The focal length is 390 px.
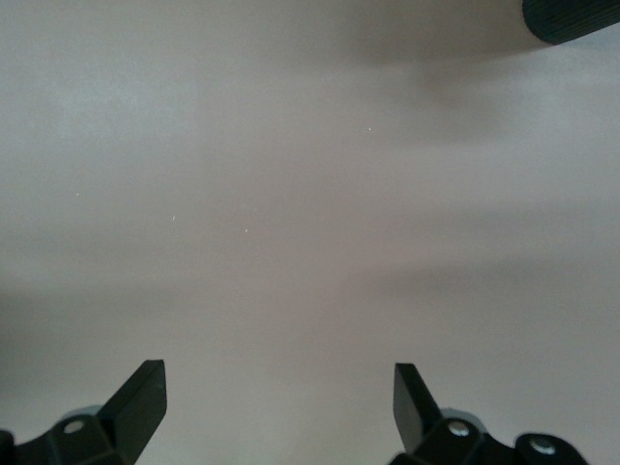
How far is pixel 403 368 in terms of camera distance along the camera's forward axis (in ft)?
0.471

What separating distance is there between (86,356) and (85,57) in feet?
1.359

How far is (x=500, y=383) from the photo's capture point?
0.581m

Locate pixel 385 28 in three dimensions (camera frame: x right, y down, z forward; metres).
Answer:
(0.092, -0.247, 0.469)

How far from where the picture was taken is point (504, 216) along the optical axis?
0.523 metres

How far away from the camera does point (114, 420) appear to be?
112mm

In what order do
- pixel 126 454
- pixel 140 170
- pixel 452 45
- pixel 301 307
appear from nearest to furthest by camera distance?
1. pixel 126 454
2. pixel 452 45
3. pixel 140 170
4. pixel 301 307

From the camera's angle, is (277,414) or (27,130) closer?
(27,130)

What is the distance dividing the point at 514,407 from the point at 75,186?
2.326ft

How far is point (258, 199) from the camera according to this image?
0.517 m

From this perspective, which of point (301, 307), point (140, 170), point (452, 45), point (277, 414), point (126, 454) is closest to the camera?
point (126, 454)

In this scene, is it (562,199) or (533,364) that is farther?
(533,364)

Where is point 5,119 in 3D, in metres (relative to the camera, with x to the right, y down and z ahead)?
(-0.390, -0.145, 0.493)

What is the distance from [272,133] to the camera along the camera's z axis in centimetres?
49.7

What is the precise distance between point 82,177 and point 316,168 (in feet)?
1.016

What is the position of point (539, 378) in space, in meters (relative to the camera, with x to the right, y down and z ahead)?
(0.345, 0.220, 0.580)

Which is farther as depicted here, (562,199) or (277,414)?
(277,414)

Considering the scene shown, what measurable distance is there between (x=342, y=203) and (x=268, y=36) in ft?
0.743

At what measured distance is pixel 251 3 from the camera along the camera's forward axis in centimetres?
46.2

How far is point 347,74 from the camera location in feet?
1.579

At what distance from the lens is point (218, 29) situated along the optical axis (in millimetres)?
469

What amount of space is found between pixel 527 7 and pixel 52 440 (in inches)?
22.51

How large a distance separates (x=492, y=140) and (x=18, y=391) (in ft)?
2.525
